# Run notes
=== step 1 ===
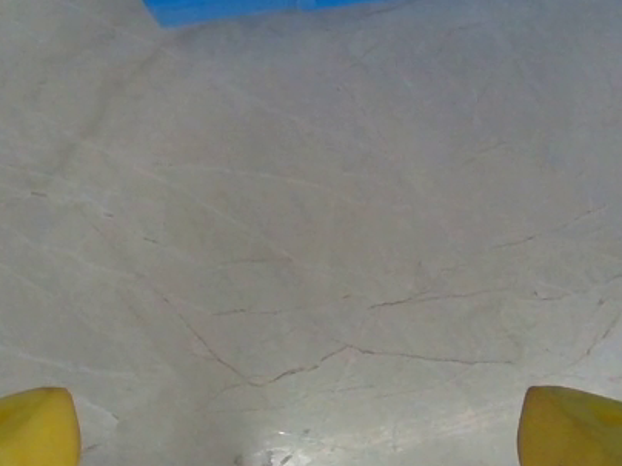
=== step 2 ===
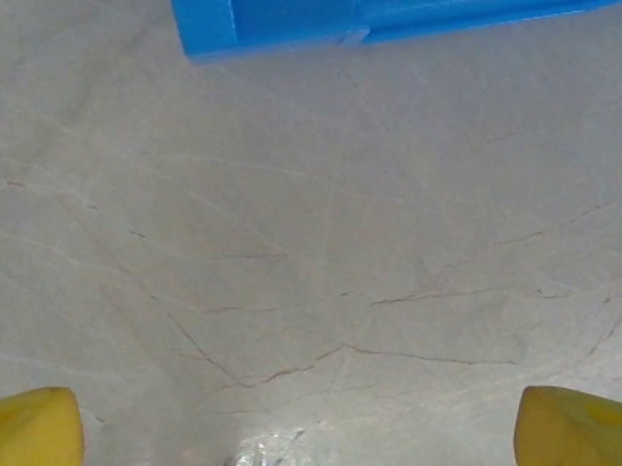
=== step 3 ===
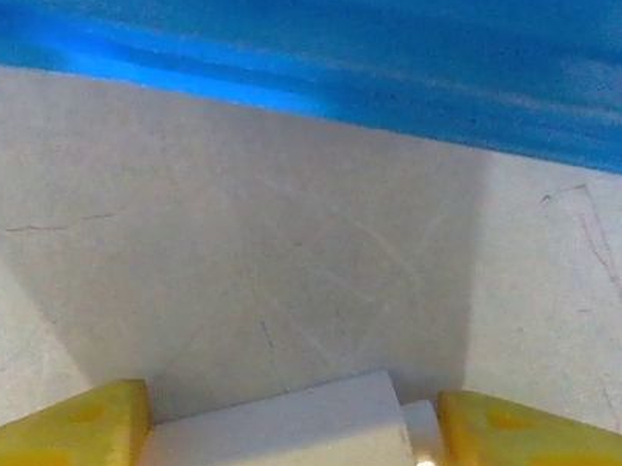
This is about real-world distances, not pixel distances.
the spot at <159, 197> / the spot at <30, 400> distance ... 3.9 cm
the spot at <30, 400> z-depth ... 9.5 cm
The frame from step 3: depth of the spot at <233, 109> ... 8.6 cm
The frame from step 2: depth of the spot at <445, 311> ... 20.4 cm
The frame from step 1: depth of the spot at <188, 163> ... 19.7 cm
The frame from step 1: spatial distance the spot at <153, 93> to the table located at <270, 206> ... 5.3 cm
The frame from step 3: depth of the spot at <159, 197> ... 8.9 cm
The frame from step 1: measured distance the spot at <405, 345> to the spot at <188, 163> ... 9.7 cm
